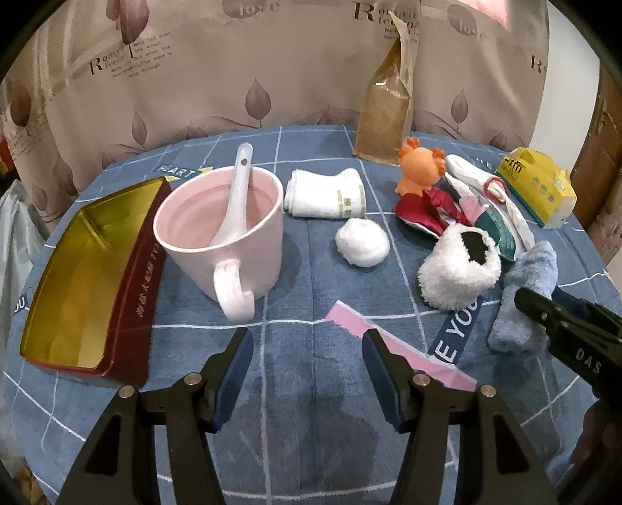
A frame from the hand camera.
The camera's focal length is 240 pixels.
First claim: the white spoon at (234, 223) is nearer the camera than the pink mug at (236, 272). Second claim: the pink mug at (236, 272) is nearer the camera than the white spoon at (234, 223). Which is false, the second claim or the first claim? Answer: the first claim
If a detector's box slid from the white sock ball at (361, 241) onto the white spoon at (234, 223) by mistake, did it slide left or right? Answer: left
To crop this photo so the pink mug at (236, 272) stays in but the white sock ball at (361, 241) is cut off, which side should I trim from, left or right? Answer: right
